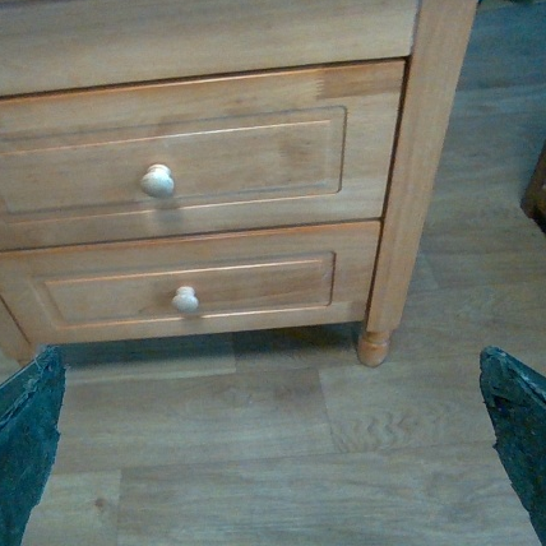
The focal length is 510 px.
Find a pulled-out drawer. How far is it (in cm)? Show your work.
Pixel: (300, 274)
Edges: (5, 301), (371, 270)
Apparent size = sqrt((371 - 5)**2 + (301 - 270)**2) = 367 px
Actual size ~ 36.5 cm
Depth = focal length * actual size / apparent size = 510 * 36.5 / 367 = 50.7 cm
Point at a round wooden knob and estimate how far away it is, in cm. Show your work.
Pixel: (158, 181)
Edges: (140, 181), (174, 181)
Apparent size = 174 - 140 = 34 px
Actual size ~ 2.5 cm
Depth = focal length * actual size / apparent size = 510 * 2.5 / 34 = 37.5 cm
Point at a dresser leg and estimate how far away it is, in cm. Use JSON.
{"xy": [374, 342], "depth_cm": 59.0}
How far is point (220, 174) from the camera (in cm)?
40.6
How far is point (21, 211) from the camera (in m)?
0.429
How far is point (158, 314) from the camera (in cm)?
53.2
